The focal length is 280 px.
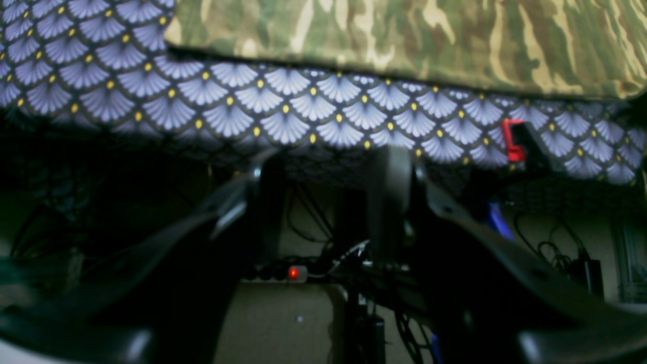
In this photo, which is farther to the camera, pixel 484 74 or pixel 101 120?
pixel 484 74

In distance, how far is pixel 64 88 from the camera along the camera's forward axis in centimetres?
18.5

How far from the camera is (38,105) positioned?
180 millimetres

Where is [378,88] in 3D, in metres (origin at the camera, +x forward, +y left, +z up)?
(0.216, -0.039, 0.076)

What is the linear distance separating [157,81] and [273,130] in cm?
8.9

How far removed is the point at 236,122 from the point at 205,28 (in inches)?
3.11

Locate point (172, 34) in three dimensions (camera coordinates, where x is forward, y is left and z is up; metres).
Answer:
(0.198, 0.114, 0.109)

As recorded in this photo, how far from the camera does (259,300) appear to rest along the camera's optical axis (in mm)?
860

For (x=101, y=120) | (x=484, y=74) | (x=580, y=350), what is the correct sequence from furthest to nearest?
(x=484, y=74) → (x=101, y=120) → (x=580, y=350)

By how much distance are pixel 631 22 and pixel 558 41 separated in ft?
0.29

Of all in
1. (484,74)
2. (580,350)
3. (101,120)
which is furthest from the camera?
(484,74)

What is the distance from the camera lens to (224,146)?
192 mm

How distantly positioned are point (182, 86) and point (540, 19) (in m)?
0.31

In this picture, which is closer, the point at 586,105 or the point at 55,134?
the point at 55,134

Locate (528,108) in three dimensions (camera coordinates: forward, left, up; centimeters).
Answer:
(22.6, -16.5, 6.3)

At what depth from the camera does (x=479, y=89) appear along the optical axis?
0.22 meters

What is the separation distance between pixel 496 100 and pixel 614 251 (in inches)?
49.77

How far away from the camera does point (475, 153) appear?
0.698 feet

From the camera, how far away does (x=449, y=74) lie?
0.22m

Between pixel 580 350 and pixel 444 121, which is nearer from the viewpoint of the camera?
pixel 580 350

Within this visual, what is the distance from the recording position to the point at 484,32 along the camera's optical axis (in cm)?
23.6

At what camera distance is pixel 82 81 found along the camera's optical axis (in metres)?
0.19

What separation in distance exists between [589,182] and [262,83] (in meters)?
0.28
